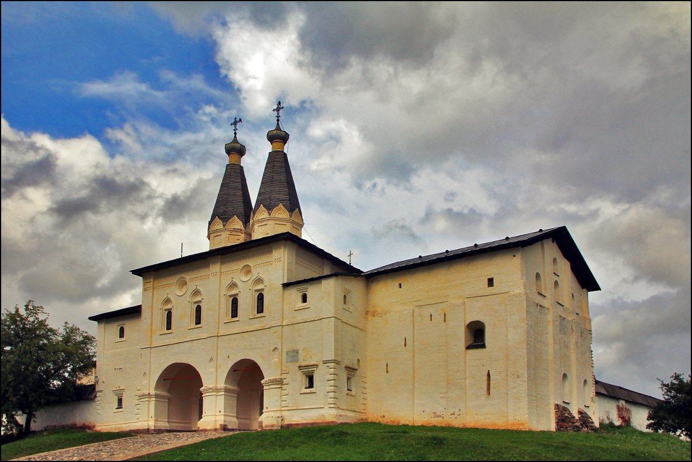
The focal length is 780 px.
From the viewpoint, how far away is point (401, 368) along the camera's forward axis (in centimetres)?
3438

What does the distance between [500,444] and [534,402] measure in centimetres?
569

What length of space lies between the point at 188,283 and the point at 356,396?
10542mm

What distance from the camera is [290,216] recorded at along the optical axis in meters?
40.0

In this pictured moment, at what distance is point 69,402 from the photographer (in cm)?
4138

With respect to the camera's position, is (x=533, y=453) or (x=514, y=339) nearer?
(x=533, y=453)

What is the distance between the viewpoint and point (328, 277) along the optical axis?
34.3 m

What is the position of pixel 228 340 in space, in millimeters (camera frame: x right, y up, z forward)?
(-5455, -5093, 36406)

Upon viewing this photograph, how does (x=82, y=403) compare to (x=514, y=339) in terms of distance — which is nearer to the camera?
(x=514, y=339)

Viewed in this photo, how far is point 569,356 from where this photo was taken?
35094 mm

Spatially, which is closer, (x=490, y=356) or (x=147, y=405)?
(x=490, y=356)

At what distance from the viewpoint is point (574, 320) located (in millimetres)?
36531

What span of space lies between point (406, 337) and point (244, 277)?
822 centimetres

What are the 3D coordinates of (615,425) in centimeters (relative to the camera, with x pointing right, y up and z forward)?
(1303, -942, 3784)

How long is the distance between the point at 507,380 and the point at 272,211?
15042 millimetres

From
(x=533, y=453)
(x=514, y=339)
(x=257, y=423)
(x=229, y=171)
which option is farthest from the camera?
(x=229, y=171)

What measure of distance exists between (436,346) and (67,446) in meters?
16.1

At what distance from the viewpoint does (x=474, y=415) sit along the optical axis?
104 feet

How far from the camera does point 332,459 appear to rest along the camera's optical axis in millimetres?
24375

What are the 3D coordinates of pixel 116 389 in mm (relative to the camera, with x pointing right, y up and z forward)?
(-11736, -8099, 40000)

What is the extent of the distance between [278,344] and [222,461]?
9.96 metres

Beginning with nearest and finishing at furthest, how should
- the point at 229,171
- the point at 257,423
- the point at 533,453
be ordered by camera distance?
the point at 533,453
the point at 257,423
the point at 229,171

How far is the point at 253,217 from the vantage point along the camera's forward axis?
40.4 metres
